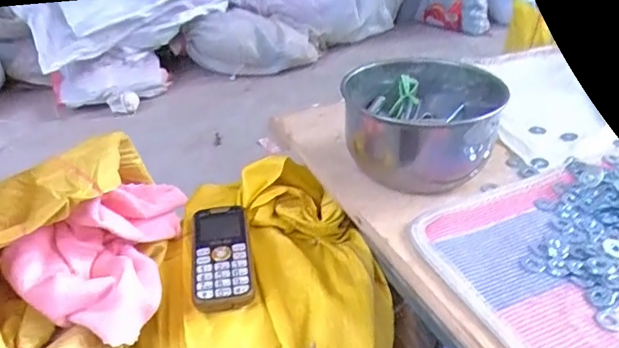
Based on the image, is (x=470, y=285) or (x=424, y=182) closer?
(x=470, y=285)

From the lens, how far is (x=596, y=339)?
1.204ft

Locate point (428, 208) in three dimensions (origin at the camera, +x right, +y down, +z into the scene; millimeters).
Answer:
(118, 34, 504)

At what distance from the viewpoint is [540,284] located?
0.41 m

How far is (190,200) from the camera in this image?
0.59 metres

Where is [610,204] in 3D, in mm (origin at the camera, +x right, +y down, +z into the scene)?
(290, 29, 492)

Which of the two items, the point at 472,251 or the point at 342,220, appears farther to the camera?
the point at 342,220

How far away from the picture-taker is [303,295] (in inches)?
19.80

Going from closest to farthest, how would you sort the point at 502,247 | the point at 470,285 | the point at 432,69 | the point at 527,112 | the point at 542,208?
the point at 470,285, the point at 502,247, the point at 542,208, the point at 432,69, the point at 527,112

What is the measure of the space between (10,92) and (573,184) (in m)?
1.68

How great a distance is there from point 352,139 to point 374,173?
0.206 feet

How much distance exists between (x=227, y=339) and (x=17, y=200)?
0.736ft

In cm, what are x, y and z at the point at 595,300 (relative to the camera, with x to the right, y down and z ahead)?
(22.3, 9.8, 39.8)

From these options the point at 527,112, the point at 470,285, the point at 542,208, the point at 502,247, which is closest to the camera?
the point at 470,285

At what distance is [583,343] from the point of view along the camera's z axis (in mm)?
362

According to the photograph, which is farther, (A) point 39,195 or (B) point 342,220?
(B) point 342,220

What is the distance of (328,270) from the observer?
54.6 cm

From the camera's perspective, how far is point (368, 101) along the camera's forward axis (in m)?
0.61

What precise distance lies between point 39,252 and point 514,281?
1.331 ft

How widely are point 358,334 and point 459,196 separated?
171 millimetres

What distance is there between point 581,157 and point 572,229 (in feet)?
0.49

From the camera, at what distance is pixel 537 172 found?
56.1 cm

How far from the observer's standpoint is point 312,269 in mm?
535
